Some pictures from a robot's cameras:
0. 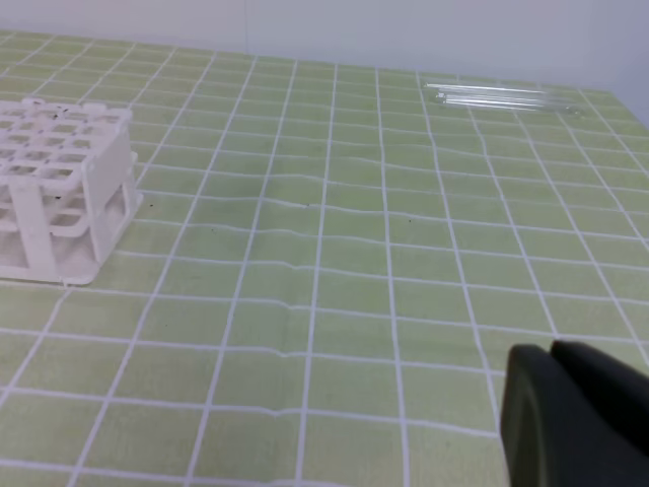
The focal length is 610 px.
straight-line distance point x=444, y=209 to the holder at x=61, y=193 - 27.5 cm
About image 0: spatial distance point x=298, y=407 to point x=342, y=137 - 32.9 cm
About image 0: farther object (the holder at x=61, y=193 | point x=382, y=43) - point x=382, y=43
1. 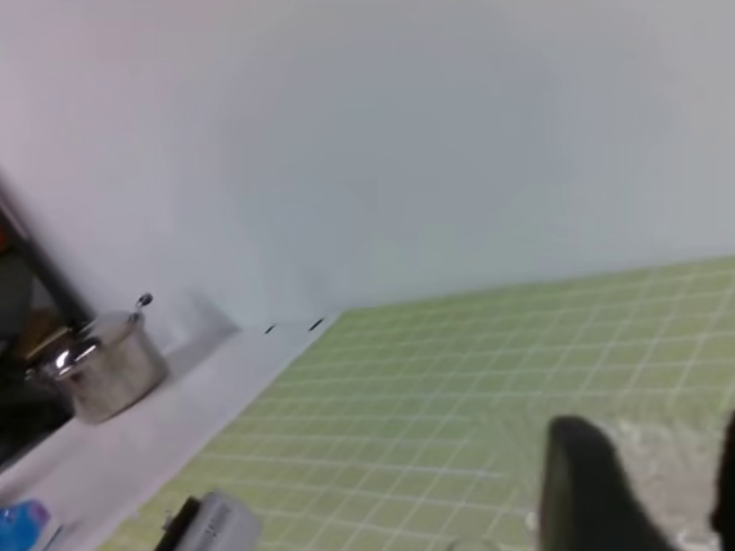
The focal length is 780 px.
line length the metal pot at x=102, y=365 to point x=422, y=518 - 92.3 cm
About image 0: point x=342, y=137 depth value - 56.6 cm
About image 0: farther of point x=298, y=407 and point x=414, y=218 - point x=414, y=218
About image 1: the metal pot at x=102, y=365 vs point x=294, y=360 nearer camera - point x=294, y=360
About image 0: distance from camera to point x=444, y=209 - 47.0 cm
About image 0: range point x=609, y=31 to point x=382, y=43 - 25.9 cm
